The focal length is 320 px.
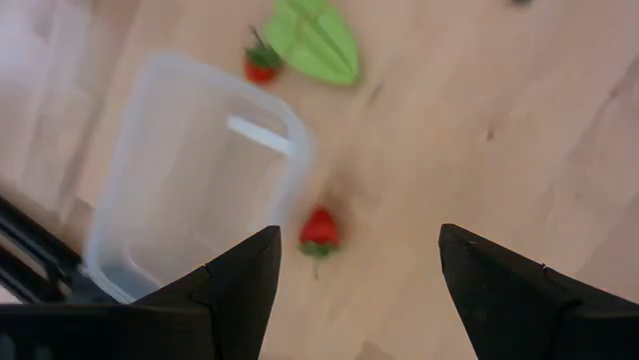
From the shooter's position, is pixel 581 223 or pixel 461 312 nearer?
pixel 461 312

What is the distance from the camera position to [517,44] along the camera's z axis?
22.5 cm

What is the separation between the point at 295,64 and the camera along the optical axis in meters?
0.27

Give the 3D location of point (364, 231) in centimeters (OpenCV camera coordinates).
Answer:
(3.6, 4.1, 27.5)

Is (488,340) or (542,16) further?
(542,16)

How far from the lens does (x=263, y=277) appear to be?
9.2 centimetres

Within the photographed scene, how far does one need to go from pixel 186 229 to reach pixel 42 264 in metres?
0.20

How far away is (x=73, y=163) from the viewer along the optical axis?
0.35 metres

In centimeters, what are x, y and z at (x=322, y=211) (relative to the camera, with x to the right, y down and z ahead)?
(0.0, 2.4, 27.6)

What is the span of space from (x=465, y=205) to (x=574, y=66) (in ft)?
0.39

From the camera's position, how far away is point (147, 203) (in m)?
0.32

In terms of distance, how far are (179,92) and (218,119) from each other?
0.05 meters

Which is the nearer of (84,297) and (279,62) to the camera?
(279,62)

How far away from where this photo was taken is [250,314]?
0.08 metres

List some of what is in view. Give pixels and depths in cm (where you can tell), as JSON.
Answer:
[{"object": "clear tupperware", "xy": [191, 170]}, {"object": "red strawberry", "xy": [319, 230], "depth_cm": 27.3}]

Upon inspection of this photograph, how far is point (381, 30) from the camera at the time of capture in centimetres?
24.6

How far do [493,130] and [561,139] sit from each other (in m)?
0.04

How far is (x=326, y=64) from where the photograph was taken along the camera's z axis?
25.8cm
